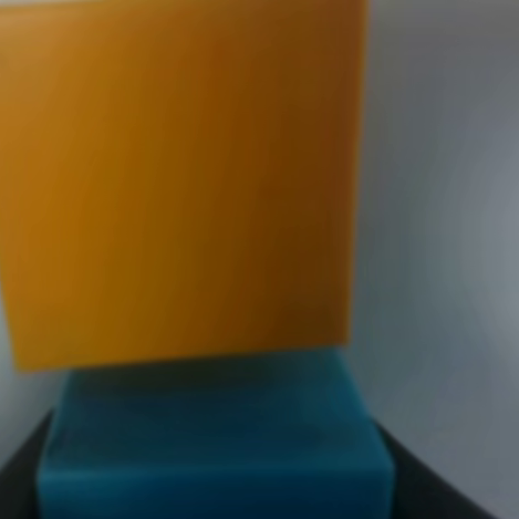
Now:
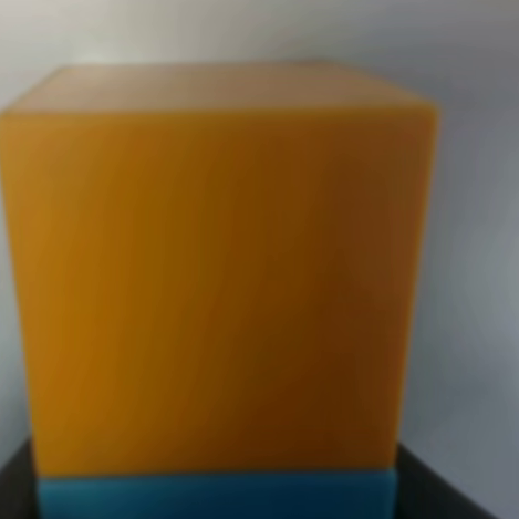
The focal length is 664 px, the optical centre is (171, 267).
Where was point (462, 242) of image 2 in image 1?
[432, 119]
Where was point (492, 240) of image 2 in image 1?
[463, 115]
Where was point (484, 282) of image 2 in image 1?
[458, 159]
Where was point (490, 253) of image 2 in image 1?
[462, 129]
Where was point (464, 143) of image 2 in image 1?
[426, 15]
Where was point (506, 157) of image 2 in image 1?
[469, 26]
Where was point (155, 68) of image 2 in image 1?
out of view
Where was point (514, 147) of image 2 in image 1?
[476, 15]
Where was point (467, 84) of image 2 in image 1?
out of view
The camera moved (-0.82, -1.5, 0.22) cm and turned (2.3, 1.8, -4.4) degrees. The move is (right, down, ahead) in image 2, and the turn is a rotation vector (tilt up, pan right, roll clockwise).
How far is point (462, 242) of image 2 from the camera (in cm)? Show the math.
Same point in image 1: (432, 119)
Lens distortion: small
Corrected for the turn = (432, 119) rotated by (-2.3, -1.8, 4.4) degrees = (416, 168)
Parallax in y = 168 − 242 = -74 px
Pixels from centre = 168 − 267 = -99 px
Depth = (focal length × move down − pixels from centre × move ahead) ÷ parallax = (664 × (-1.5) − (-99) × 0.22) ÷ (-74) = (-996 − (-21.78)) ÷ (-74) = -974.22 ÷ (-74) = 13.2 cm
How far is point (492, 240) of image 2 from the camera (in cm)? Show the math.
Same point in image 1: (463, 115)
Lens distortion: small
Corrected for the turn = (463, 115) rotated by (-2.3, -1.8, 4.4) degrees = (446, 166)
Parallax in y = 166 − 240 = -74 px
Pixels from centre = 166 − 267 = -101 px
Depth = (focal length × move down − pixels from centre × move ahead) ÷ parallax = (664 × (-1.5) − (-101) × 0.22) ÷ (-74) = (-996 − (-22.22)) ÷ (-74) = -973.78 ÷ (-74) = 13.2 cm
